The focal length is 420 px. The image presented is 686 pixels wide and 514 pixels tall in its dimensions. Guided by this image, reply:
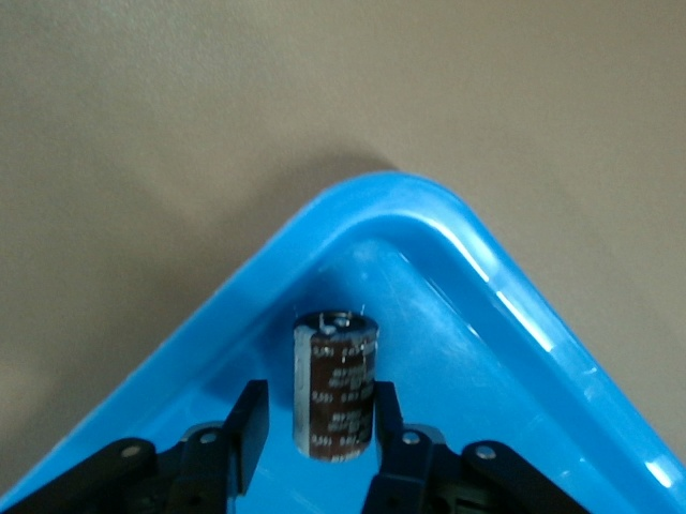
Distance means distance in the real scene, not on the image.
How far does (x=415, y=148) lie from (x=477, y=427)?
0.398 ft

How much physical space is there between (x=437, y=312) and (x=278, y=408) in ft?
0.244

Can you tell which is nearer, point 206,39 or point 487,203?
point 206,39

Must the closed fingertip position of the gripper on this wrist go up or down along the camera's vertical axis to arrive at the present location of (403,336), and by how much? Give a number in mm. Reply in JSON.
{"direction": "up", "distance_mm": 32}

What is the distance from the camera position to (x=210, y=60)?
0.457ft

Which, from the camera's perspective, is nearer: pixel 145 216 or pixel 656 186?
pixel 145 216

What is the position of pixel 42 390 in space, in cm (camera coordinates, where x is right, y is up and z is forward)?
(-11.5, -4.9, 15.5)

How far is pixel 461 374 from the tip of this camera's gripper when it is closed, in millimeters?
61

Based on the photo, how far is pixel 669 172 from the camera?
0.169 m

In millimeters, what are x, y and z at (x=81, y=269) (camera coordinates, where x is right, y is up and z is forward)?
(-95, -3, 148)

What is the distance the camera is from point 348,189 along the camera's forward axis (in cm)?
12.0

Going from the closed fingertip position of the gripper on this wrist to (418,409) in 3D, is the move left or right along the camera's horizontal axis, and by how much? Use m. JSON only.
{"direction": "right", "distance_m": 0.041}

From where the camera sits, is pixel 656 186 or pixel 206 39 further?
pixel 656 186

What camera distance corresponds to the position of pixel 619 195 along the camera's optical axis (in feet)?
0.551

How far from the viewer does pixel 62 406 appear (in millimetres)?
157

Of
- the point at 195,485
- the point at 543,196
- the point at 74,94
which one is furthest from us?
the point at 543,196

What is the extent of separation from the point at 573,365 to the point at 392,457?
0.077m

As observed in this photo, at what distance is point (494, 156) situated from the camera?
0.158 m

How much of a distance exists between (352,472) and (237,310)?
0.099 m

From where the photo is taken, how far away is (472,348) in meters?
0.171

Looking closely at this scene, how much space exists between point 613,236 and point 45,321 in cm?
22.4

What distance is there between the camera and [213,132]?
0.144 meters

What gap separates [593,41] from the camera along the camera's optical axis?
15.4 cm

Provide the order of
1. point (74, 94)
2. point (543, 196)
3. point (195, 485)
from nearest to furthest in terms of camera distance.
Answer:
point (195, 485), point (74, 94), point (543, 196)

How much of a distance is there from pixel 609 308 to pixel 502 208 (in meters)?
0.069

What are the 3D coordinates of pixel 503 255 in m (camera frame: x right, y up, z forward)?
(0.050, 0.002, 0.132)

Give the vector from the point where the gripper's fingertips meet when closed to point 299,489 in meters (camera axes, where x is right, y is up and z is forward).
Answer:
(-0.010, -0.035, 0.011)
